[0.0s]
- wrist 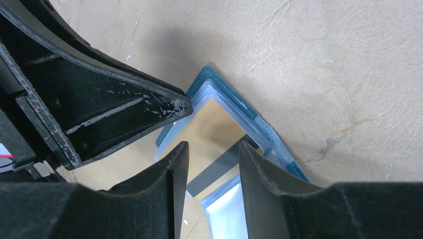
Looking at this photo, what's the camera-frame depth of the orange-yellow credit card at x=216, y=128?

0.163 metres

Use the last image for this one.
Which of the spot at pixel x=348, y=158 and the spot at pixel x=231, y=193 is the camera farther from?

the spot at pixel x=231, y=193

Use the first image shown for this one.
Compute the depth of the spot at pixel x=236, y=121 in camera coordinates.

0.155 metres

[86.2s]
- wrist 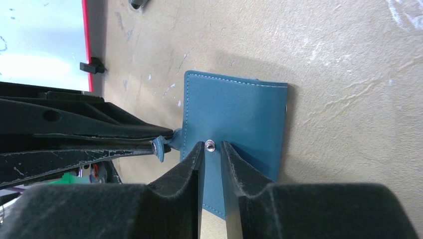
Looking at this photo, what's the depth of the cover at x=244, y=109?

0.135 metres

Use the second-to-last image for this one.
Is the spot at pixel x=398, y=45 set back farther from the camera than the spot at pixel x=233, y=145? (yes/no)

no

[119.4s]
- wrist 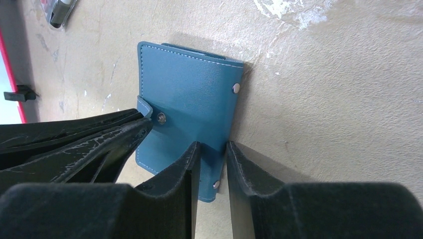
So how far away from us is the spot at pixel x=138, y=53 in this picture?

0.158 metres

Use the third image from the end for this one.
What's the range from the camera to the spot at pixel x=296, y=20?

0.138 metres

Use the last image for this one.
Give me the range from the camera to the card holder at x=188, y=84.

0.143 metres

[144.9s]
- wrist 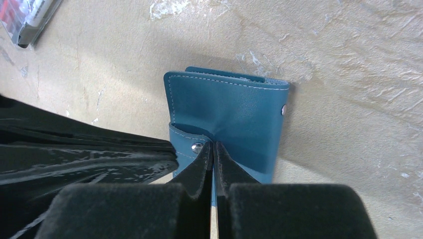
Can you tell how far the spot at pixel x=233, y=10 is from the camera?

0.129 metres

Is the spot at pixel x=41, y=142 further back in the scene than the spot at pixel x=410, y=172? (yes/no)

no

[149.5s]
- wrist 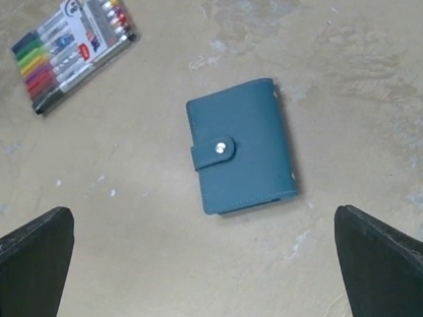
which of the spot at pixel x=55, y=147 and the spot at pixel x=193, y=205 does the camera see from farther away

the spot at pixel x=55, y=147

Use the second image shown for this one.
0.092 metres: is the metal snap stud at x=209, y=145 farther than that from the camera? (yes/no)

yes

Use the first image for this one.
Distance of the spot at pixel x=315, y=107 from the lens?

0.141 metres

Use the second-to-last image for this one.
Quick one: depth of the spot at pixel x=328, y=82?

0.119 metres

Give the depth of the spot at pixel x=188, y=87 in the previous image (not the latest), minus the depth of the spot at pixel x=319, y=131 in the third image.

0.025 metres

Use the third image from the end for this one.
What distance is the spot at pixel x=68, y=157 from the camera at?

0.094 metres

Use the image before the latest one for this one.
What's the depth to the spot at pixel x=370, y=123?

0.117 metres

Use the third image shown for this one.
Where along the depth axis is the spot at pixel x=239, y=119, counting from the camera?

0.145 metres

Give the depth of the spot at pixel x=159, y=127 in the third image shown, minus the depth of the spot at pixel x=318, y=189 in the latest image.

-0.182 metres

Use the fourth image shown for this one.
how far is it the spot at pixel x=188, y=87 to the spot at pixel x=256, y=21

0.057 metres

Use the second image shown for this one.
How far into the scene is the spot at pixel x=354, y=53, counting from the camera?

0.104 metres

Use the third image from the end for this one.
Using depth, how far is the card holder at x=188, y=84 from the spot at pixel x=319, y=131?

0.084 metres

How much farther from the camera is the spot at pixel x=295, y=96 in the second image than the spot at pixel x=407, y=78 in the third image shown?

0.037 metres

